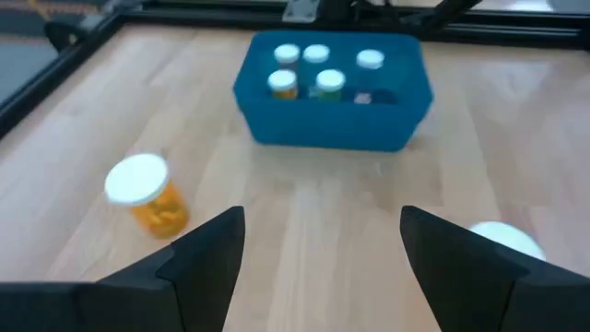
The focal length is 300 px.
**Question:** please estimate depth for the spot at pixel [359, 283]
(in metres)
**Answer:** Roughly 0.230 m from the viewpoint.

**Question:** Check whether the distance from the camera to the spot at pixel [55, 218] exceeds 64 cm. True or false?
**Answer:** False

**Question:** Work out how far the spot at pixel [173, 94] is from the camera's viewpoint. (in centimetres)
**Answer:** Depth: 38.4 cm.

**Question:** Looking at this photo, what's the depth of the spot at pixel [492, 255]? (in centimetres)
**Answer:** About 6.8 cm from the camera.

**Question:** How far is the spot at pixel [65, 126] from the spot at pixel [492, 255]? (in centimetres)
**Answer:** Roughly 43.5 cm in a straight line.

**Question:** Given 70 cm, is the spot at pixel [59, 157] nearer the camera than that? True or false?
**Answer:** True

